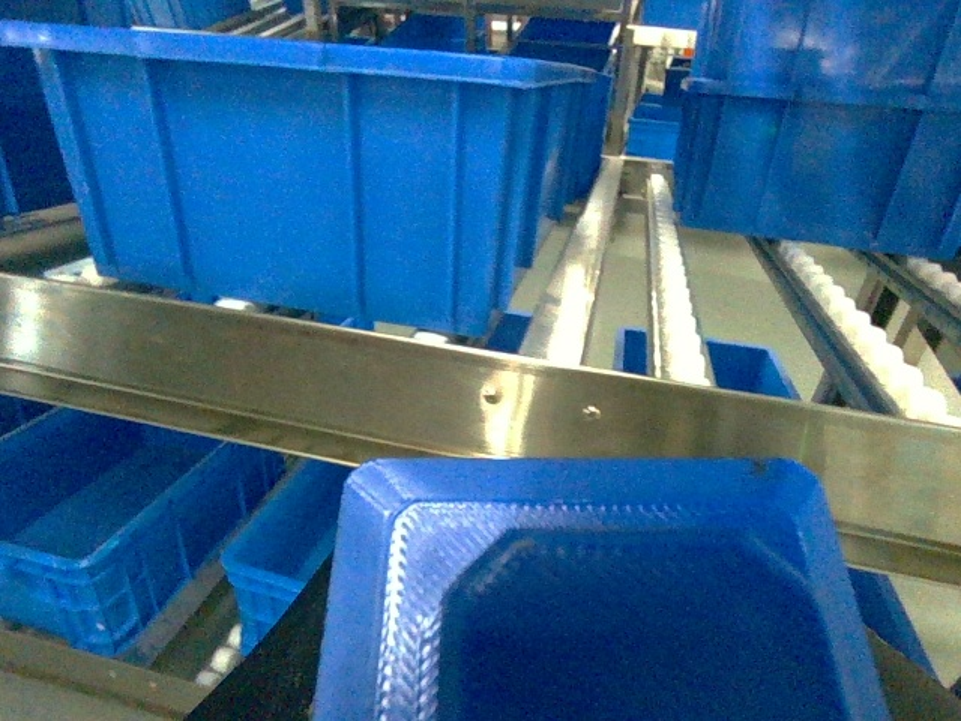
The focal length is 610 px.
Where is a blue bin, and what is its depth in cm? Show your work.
Pixel: (311, 176)
Opposite edges: (273, 304), (298, 43)
Apparent size = sqrt((298 - 273)^2 + (304 - 43)^2) = 262 px
Real size ≈ 16.6 cm
Distance from the camera = focal length * real size / apparent size = 610 * 16.6 / 262 = 38.6 cm
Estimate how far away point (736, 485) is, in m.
0.075
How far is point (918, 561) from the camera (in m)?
0.341
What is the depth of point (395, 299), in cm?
39.4
